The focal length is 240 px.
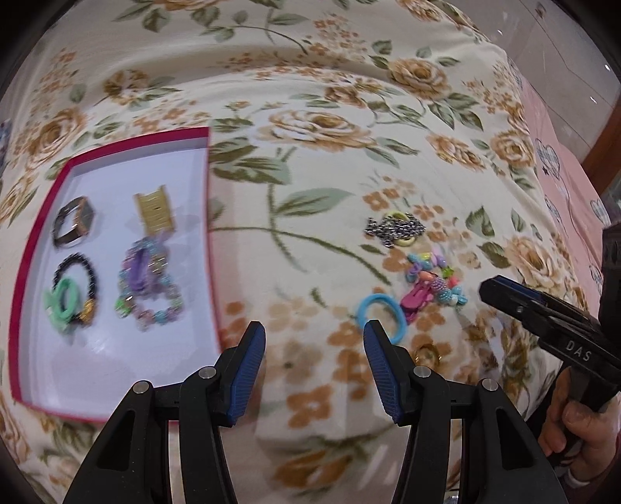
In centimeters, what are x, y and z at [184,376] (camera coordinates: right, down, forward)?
(-8.5, 7.2, 12.7)

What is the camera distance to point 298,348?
0.147m

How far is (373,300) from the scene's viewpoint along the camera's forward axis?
174 mm

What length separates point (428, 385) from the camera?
0.220 feet

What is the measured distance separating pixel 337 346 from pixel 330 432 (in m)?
0.057

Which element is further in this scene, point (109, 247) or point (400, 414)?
point (109, 247)

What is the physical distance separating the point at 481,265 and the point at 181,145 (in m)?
0.373

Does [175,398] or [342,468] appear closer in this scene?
[175,398]

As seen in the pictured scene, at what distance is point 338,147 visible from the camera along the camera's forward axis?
27.4 cm

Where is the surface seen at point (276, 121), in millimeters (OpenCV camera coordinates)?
(-53, -199, 285)

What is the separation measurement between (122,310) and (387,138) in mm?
387

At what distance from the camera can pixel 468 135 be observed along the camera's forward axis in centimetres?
45.4

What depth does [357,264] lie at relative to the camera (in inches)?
7.64

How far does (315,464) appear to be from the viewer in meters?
0.101

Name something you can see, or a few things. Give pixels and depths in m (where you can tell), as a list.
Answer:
- watch-like band (74,222)
- shallow red-rimmed tray (193,258): 0.171 m
- dark beaded bracelet (76,271)
- mint green ring (62,304)
- small gold ring (427,354)

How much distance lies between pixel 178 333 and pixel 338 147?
0.268 meters

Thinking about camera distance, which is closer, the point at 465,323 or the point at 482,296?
the point at 482,296

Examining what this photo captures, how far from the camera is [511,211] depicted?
29.8cm
